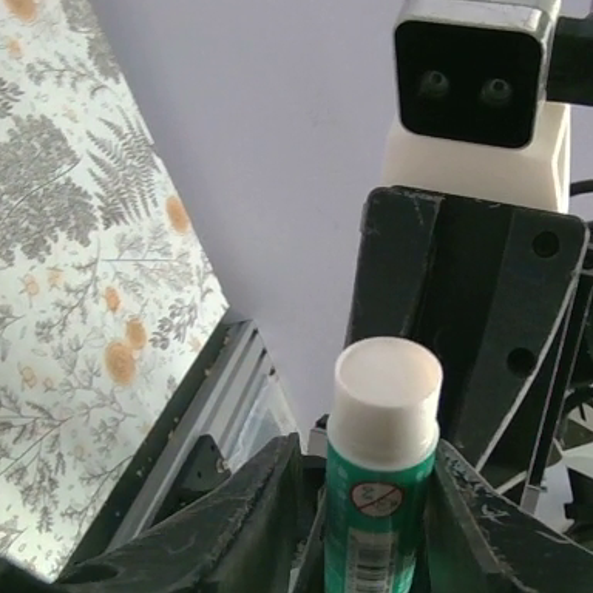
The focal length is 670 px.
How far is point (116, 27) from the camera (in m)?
0.658
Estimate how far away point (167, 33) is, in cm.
66.1
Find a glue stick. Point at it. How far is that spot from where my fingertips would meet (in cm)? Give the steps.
Where the fingertips would meet: at (357, 452), depth ≈ 14.9 cm
Glue stick: at (389, 369), depth ≈ 11.1 cm
Forward = object depth − fingertip depth = 11.1 − 14.9 = -3.8 cm
Right of the fingertips ≈ 0.6 cm
Down from the fingertips ≈ -1.8 cm
Distance = √(forward² + right² + down²) = √((-3.8)² + 0.6² + (-1.8)²) = 4.2 cm
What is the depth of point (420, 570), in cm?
14.1
